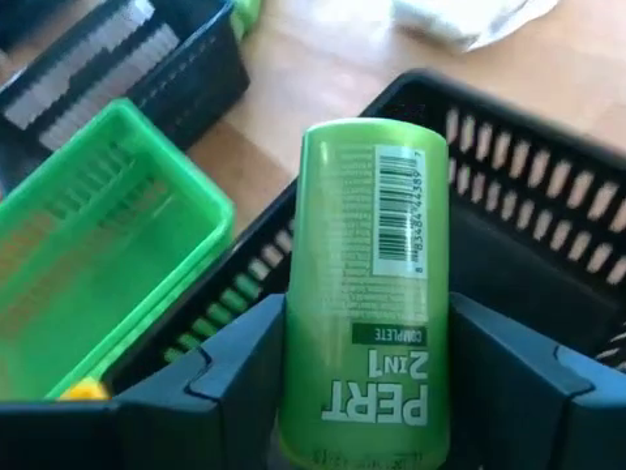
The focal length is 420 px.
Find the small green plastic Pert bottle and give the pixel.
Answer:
[359,287]

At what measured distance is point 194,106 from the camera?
9.53 inches

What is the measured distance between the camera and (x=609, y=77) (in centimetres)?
17.8

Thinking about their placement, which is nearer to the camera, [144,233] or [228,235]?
[228,235]

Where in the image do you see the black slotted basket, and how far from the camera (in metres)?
[582,229], 0.128 metres

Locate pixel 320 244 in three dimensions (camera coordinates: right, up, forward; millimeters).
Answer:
(2, -2, 94)

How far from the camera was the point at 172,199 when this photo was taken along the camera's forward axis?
9.46 inches

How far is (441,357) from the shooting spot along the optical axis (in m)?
0.09

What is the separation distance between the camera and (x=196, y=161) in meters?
0.26

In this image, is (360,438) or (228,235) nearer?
(360,438)

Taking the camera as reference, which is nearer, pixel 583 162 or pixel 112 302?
pixel 583 162

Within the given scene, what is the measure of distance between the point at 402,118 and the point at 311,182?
2.76 inches

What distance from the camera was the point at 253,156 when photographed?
23.9cm

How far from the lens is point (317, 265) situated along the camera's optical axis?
9.3cm

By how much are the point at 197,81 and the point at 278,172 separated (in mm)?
68

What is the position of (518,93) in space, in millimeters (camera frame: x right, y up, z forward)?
(96, 66, 192)

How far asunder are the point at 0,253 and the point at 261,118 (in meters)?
0.15

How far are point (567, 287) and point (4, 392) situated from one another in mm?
253

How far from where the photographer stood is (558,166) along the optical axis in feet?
0.40
